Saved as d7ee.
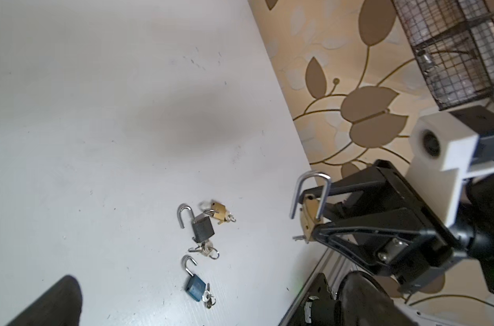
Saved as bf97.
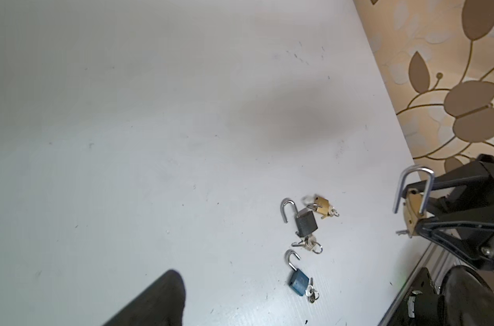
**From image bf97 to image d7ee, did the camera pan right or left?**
Right

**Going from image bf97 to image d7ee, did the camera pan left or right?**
Right

